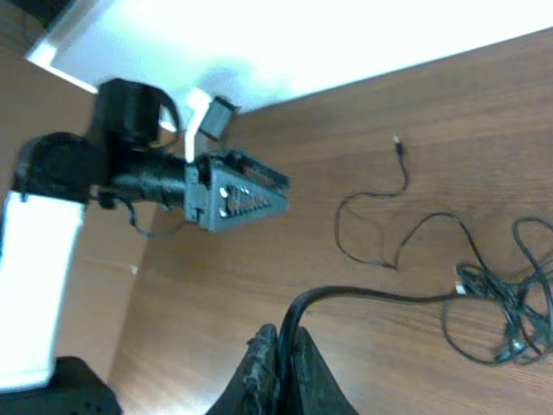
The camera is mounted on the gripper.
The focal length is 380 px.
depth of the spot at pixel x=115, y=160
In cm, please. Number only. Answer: 40.2
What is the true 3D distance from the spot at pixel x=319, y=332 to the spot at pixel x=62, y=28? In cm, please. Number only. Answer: 75.9
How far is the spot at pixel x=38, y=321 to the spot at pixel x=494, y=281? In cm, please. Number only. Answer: 49.0
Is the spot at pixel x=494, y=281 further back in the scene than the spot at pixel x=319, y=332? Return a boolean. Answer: False
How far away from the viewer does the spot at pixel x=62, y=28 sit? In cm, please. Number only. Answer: 75.0
